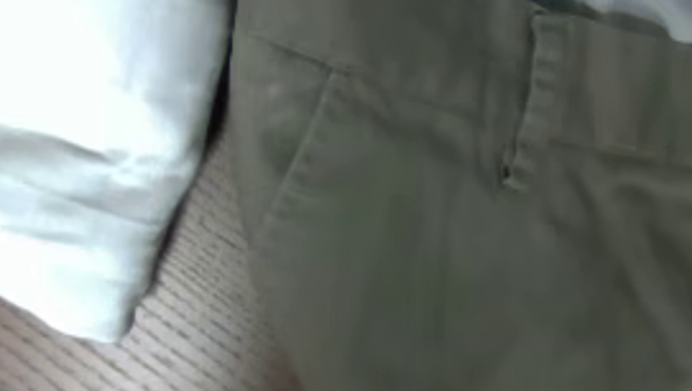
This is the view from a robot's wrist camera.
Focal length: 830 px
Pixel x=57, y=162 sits 24.0 centimetres from the camera.
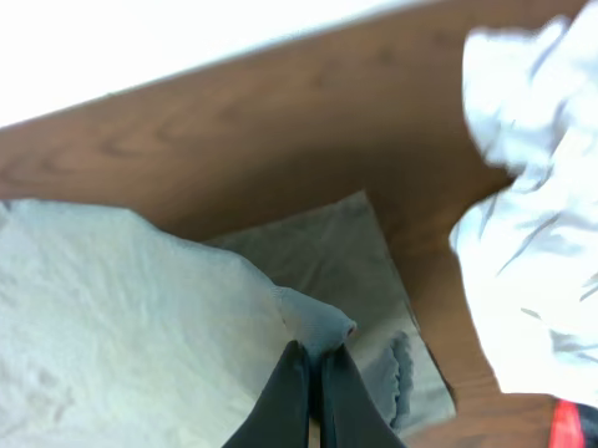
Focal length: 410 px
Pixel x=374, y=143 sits 48.9 centimetres from the camera.
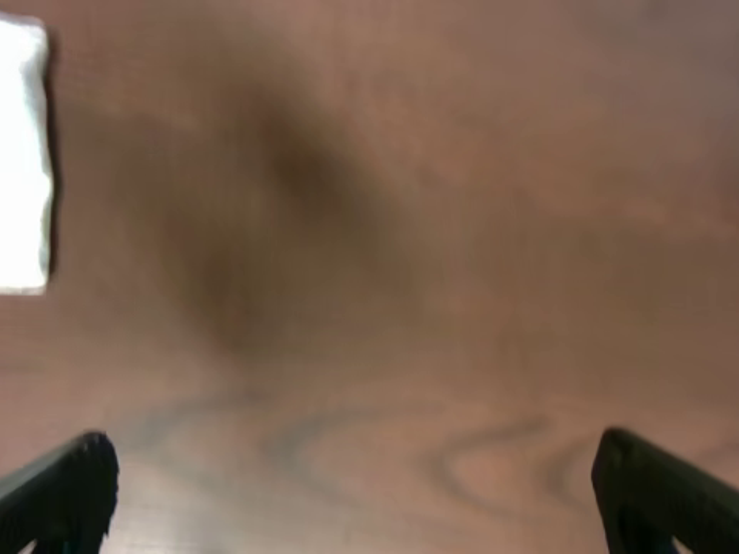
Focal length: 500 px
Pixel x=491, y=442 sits 37.6 centimetres from the camera.
